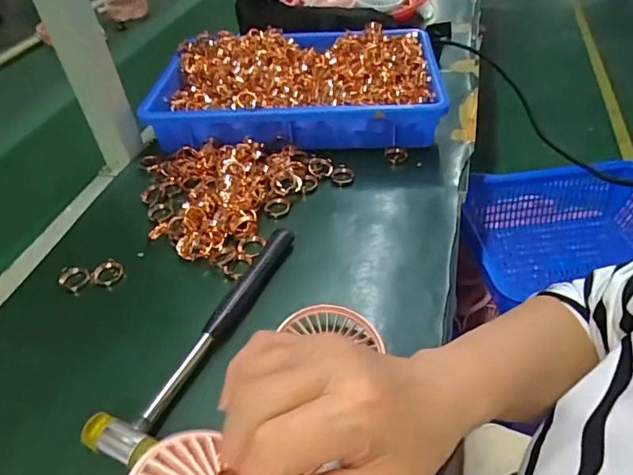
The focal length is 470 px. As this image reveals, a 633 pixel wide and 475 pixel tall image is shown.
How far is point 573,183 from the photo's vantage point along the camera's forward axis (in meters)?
0.896

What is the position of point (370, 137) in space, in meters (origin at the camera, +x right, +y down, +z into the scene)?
(0.064, -0.120, 0.558)

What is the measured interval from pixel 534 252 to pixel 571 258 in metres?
0.065

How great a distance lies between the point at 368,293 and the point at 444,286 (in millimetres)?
67

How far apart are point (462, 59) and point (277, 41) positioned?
287 millimetres

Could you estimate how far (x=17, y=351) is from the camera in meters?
0.402

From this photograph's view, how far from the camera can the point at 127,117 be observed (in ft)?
1.813

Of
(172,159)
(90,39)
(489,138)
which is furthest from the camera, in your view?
(489,138)

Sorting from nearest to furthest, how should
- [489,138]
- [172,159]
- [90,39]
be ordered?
[90,39]
[172,159]
[489,138]

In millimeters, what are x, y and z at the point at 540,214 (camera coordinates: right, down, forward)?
(436, -44, 913)

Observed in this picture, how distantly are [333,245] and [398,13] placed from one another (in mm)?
639

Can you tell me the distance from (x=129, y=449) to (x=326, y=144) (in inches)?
15.21

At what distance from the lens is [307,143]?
1.869 ft

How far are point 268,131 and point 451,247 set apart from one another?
255 millimetres

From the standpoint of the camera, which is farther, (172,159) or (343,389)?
(172,159)

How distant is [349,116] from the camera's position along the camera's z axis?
1.738 ft

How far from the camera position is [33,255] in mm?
484

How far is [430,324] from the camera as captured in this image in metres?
0.395

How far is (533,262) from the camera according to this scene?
2.791 ft

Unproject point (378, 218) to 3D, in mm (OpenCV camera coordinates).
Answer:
(64, -20, 487)

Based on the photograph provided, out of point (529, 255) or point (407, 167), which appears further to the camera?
point (529, 255)

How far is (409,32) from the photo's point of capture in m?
0.651
